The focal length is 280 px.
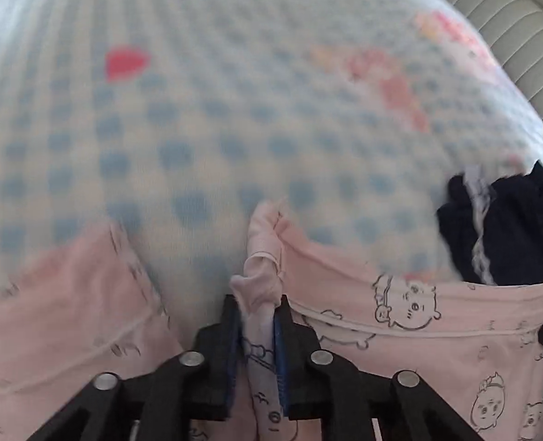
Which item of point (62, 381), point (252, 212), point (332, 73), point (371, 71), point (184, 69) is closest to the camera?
point (62, 381)

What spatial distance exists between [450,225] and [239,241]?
0.546 ft

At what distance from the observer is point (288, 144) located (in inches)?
6.17

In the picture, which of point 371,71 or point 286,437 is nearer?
point 286,437

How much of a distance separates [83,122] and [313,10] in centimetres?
30.8

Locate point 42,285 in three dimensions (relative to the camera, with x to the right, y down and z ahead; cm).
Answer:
(-9.0, 2.5, 8.3)

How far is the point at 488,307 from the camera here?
0.459 ft

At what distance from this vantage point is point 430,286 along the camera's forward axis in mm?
139

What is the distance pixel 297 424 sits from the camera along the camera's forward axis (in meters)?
0.088

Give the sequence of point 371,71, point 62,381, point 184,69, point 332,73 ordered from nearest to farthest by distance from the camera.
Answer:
point 62,381 < point 184,69 < point 332,73 < point 371,71

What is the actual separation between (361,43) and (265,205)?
0.893 ft

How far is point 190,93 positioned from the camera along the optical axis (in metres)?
0.149

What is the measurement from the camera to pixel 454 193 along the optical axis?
191 millimetres

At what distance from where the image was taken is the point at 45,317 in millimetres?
78

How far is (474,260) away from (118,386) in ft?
0.753

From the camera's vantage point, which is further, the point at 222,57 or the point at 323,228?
the point at 222,57

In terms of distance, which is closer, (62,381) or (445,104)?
(62,381)

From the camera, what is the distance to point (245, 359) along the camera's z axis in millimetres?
97

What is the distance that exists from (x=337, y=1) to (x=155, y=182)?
39.2 centimetres

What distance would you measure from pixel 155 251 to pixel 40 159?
80mm

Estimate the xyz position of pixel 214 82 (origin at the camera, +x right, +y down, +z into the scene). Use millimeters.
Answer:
(-34, -87, 161)

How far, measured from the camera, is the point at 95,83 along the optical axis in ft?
0.435

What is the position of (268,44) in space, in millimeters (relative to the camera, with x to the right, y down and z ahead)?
(0, -152, 211)
